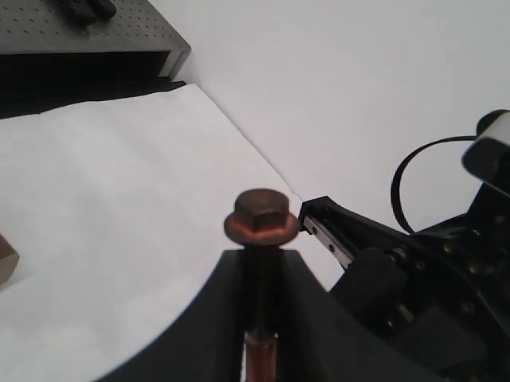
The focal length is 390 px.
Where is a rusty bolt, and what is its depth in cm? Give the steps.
Pixel: (266, 210)
Endpoints: (261, 189), (261, 245)
Apparent size = 245 − 189 = 56 px
Actual size ≈ 1.5 cm
Distance from the camera = focal length × actual size / apparent size = 390 × 1.5 / 56 = 10.4 cm
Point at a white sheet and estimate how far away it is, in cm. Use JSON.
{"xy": [119, 190], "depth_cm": 55.5}
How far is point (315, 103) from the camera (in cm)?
75.0
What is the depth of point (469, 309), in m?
0.17
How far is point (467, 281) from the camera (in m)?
0.18
